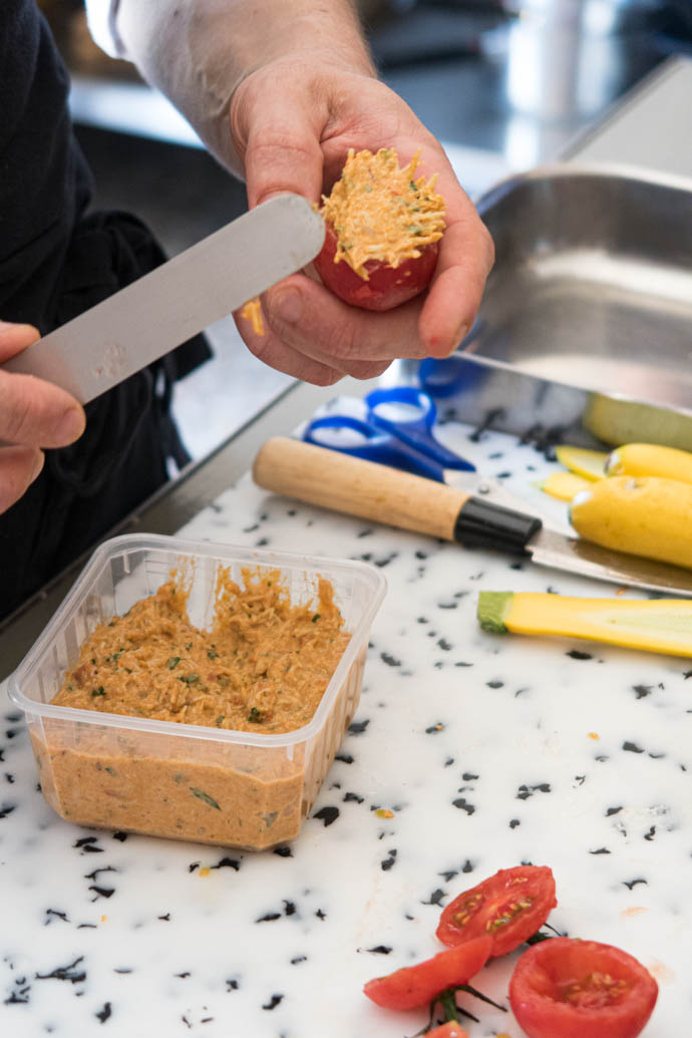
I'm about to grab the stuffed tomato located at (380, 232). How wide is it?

approx. 45 millimeters

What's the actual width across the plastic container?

approx. 123 millimeters

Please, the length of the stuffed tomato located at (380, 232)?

approx. 65 millimeters

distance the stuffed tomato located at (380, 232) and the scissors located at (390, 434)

approx. 190 millimeters

